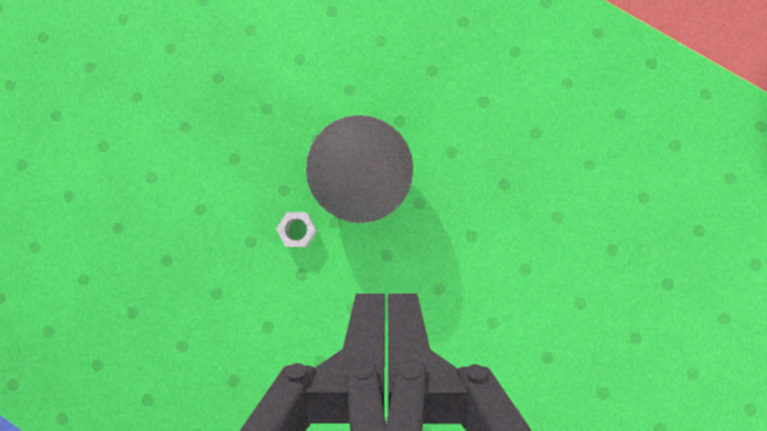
Please estimate how far the nut seen at column 287, row 224 lies ahead of the gripper tips along its pointing axis. Measure in cm. No need to be exact.
13
I need the approach-axis distance from the fingertips to the ball seen at column 360, row 169. Measure in cm. No need to be exact.
10
what in-plane offset gets the end effector aligned with pixel column 698, row 2 in the wrist cam view
Measure in cm. No need to be exact.
19 to the right; 7 up
how much the gripper must go left-right, up-down and front-back for touching pixel column 271, row 49 (cm)? No need to be exact.
7 to the left; 4 up; 19 forward
